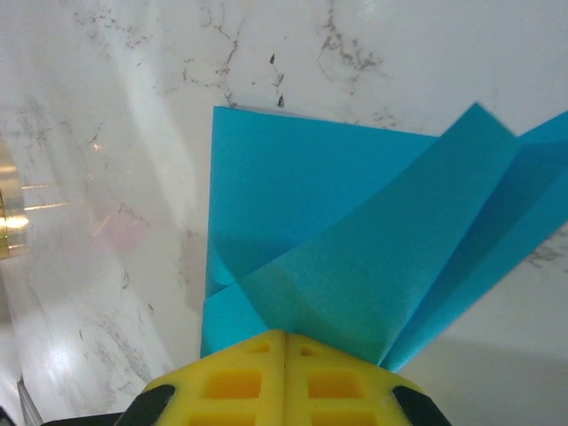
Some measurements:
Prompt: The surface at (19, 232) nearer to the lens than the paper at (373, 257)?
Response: no

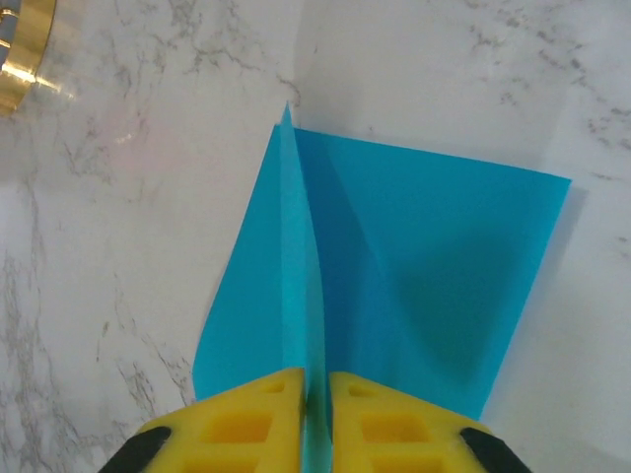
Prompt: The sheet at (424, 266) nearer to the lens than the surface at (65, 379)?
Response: yes

